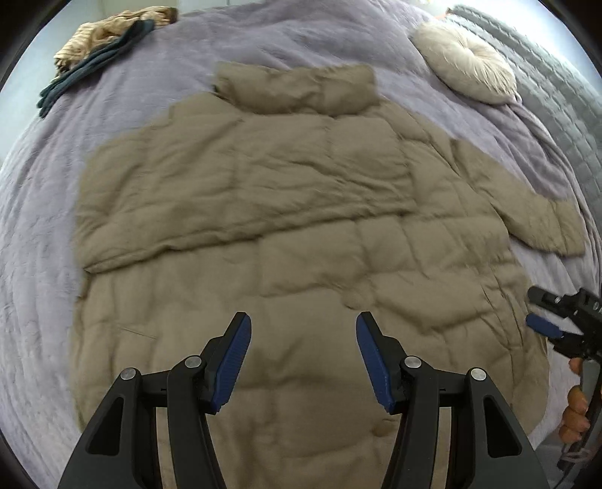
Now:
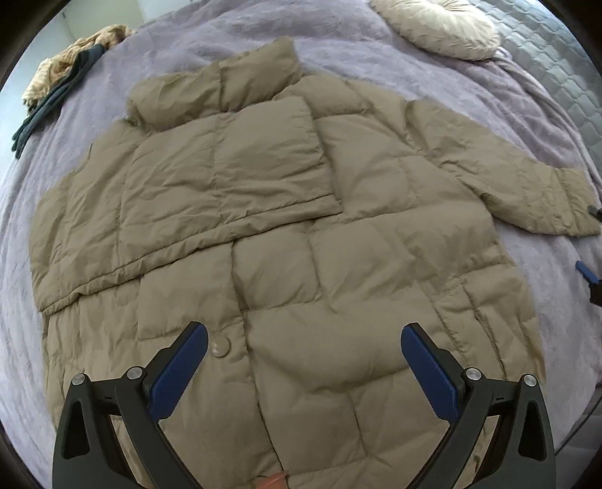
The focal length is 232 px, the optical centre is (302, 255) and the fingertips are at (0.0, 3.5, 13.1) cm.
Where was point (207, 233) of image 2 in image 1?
[336, 208]
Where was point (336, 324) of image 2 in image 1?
[432, 286]
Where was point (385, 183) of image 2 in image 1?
[447, 197]
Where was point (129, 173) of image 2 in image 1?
[240, 142]
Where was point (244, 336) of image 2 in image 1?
[372, 292]
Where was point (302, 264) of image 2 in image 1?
[403, 244]
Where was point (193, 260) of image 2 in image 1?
[324, 228]
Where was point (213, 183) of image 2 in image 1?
[334, 170]
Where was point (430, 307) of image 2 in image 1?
[478, 283]
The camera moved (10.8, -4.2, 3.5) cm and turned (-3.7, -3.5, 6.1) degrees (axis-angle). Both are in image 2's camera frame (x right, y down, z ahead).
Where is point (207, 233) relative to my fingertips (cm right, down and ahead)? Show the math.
Same point in image 1: (336, 208)
Lens distortion: small
With the camera's turn undone = (336, 208) rotated by (3.7, 3.5, -6.1) degrees = (345, 187)
Disparity in x = 345 − 207 = 138 px
Pixels from centre = 345 − 302 = 43 px
Depth = (focal length × move right − pixels from centre × move ahead) / disparity = (232 × 10.8 − 43 × 3.5) / 138 = (2505.6 − 150.5) / 138 = 2355.1 / 138 = 17.1 cm
Right of the camera ≈ -7.5 cm
Down from the camera ≈ -1.8 cm
Offset = (right, down, depth) − fingertips = (-7.5, -1.8, 17.1) − (0.0, 3.5, 13.1) = (-7.5, -5.3, 4.0) cm
Would closing now pinch that exact spot? no
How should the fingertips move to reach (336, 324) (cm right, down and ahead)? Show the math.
Same point in image 1: (432, 286)
Lens distortion: too large to triangulate
Depth ≈ 14.4 cm
Right of the camera ≈ 2.2 cm
Down from the camera ≈ 4.5 cm
Offset = (right, down, depth) − fingertips = (2.2, 4.5, 14.4) − (0.0, 3.5, 13.1) = (2.2, 1.0, 1.3) cm
Would closing now pinch that exact spot? maybe
